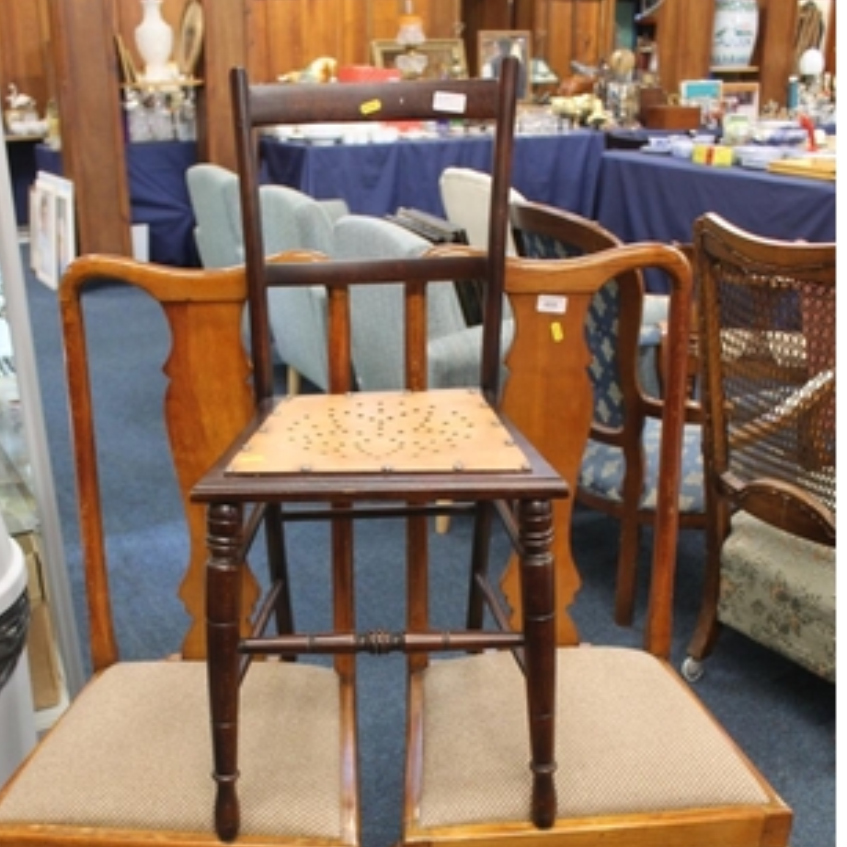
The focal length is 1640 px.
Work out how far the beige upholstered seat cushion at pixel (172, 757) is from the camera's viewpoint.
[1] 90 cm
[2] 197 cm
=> 2
